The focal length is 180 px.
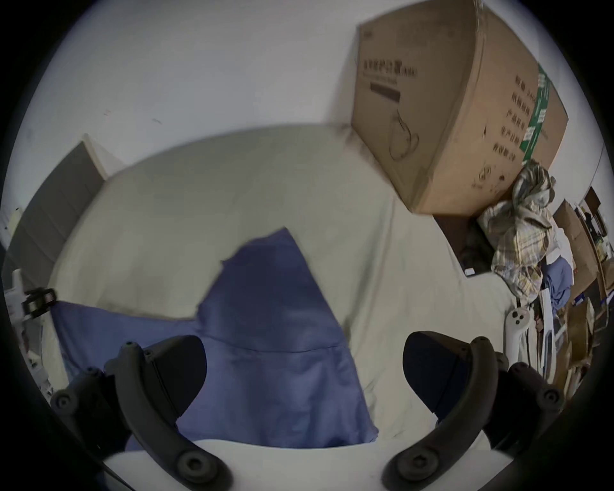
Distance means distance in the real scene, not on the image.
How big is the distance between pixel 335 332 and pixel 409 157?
0.295m

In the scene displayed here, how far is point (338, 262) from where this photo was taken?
0.232m

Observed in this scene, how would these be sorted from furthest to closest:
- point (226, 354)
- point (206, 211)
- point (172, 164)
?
point (172, 164), point (206, 211), point (226, 354)

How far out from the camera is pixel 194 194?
1.032 ft

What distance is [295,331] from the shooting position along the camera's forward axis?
0.183 metres

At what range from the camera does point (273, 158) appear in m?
0.367

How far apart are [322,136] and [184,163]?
1.256 feet

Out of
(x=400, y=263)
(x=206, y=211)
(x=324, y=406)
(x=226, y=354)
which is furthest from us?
(x=206, y=211)

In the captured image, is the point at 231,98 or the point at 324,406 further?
the point at 231,98

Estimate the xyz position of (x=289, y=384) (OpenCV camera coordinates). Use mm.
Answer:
(-18, 146, 156)

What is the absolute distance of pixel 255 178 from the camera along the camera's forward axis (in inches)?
12.91

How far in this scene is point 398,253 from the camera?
0.237 m

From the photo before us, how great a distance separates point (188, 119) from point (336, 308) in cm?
74.7

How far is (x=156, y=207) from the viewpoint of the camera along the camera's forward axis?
0.303 metres

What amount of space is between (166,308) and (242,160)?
33.6 centimetres

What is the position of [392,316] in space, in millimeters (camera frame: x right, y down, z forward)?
(102, 84, 192)

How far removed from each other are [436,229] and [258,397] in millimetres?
354

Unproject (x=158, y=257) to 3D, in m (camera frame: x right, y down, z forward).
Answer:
(-0.250, 0.019, 0.239)

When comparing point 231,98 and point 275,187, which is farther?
point 231,98

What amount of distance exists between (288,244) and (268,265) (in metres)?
0.040

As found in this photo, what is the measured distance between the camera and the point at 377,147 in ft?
1.157

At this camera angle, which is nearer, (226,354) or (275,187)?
(226,354)

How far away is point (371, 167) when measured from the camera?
34.8 centimetres
